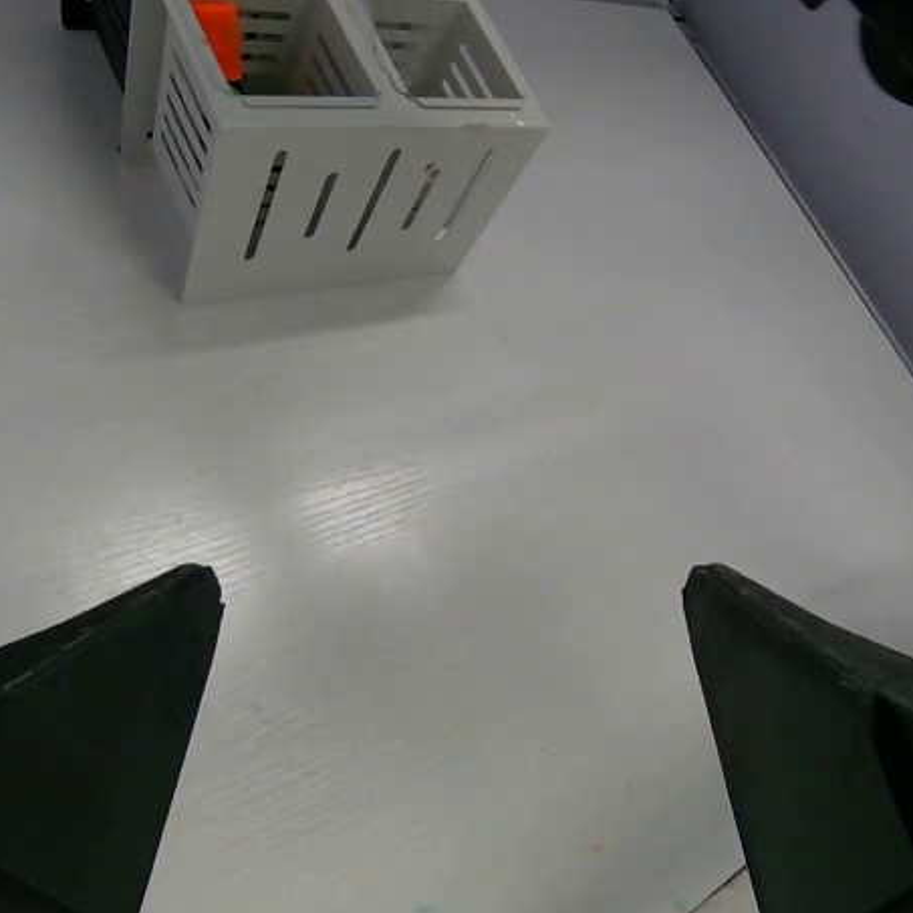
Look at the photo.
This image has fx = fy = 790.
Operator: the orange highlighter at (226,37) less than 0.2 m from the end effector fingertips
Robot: Nope
